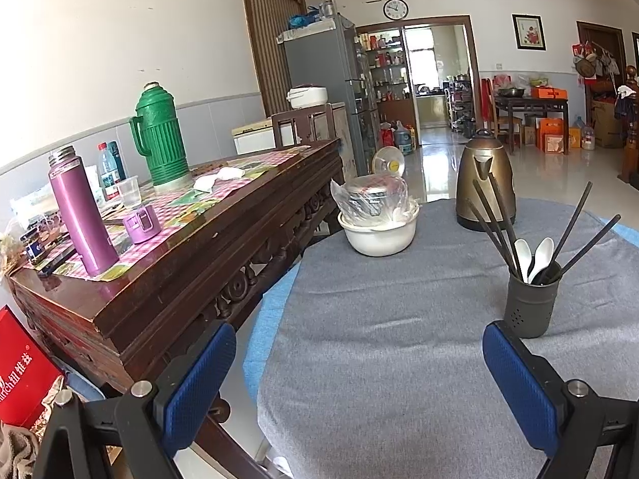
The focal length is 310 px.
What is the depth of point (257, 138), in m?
1.797
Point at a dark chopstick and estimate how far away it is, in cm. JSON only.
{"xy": [499, 246], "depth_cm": 37.1}
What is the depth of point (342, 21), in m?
2.571
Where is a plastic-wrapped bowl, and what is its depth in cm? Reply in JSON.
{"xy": [370, 241], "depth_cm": 65.3}
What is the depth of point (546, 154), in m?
3.396
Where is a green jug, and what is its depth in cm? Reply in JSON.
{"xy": [155, 129], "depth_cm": 69.7}
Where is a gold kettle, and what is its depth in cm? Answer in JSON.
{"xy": [485, 158], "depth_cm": 64.0}
